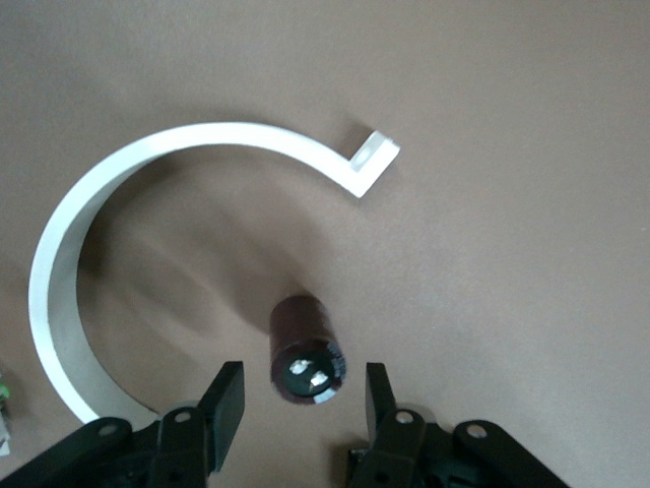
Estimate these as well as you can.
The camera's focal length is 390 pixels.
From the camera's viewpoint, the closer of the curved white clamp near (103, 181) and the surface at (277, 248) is the curved white clamp near (103, 181).
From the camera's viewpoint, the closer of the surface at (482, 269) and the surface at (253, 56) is the surface at (253, 56).
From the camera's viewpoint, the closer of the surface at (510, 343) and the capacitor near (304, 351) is the capacitor near (304, 351).
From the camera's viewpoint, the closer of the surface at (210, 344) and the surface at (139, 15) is the surface at (139, 15).
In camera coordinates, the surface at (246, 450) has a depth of 21.0 centimetres.
